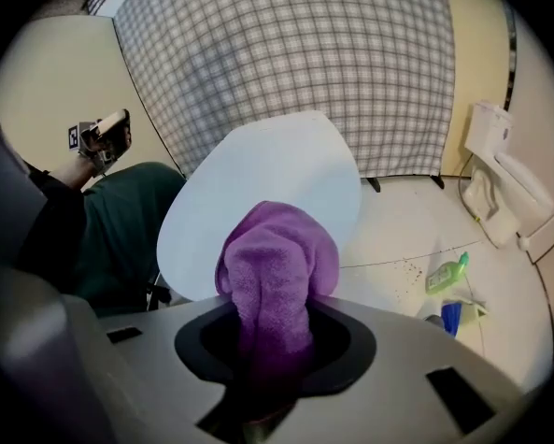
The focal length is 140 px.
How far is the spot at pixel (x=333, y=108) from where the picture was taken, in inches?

22.0 inches

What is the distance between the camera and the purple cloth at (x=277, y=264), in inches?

3.5 inches

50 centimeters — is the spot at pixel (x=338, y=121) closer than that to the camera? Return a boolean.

False

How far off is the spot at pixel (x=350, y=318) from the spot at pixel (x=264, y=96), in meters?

0.815 meters

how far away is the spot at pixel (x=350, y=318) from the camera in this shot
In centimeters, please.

6.1 centimeters

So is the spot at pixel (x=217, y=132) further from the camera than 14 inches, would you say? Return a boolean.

True

